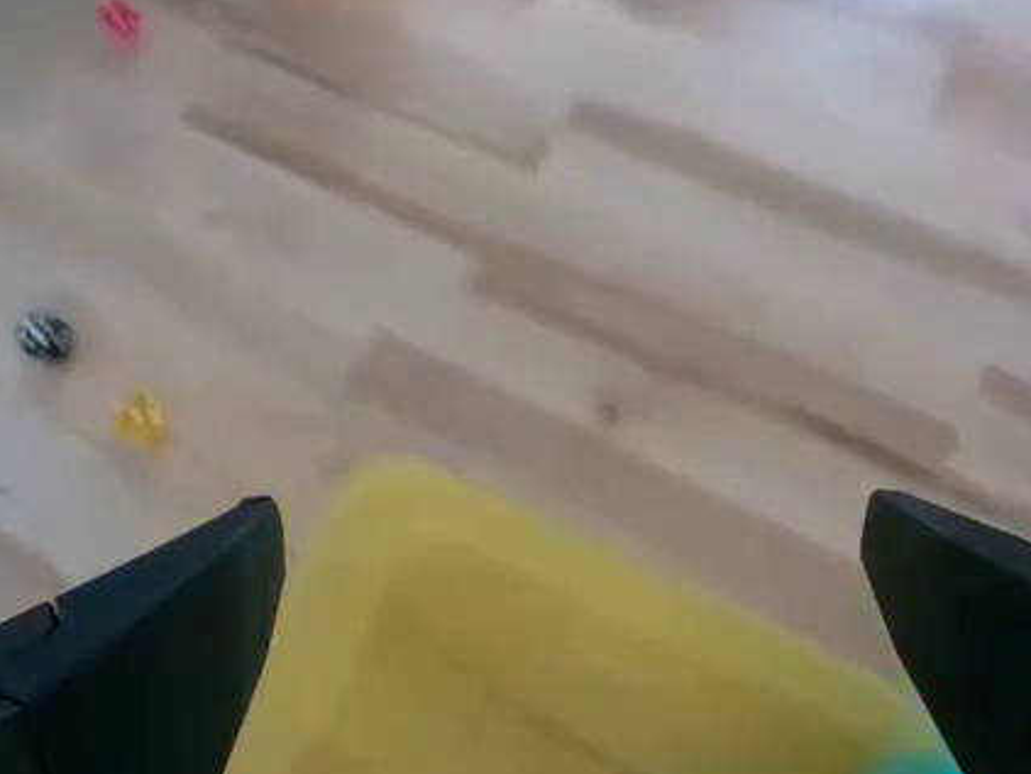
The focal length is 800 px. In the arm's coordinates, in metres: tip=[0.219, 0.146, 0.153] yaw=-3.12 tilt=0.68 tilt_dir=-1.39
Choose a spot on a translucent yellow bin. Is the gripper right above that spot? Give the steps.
Translucent yellow bin: pixel (516, 699)
Spot straight below the gripper: (618, 612)
Offset right in the image: about -0.035 m
Offset up in the image: about -0.028 m
Image right, in the arm's axes = (cos(yaw), sin(yaw)) = (cos(-3.12), sin(-3.12)) = (-1.000, -0.022)
Image up, in the arm's axes = (-sin(yaw), cos(yaw)) = (0.022, -1.000)
Move = offset right * image right + offset up * image up = -0.035 * (-1.000, -0.022) + (-0.028) * (0.022, -1.000) = (0.034, 0.029) m
Goal = tip + move = (0.219, 0.146) + (0.034, 0.029) = (0.253, 0.175) m
Distance to move = sqrt(0.034^2 + 0.029^2) = 0.045 m
Lined up (within 0.02 m)? 0.045 >= 0.02, so no
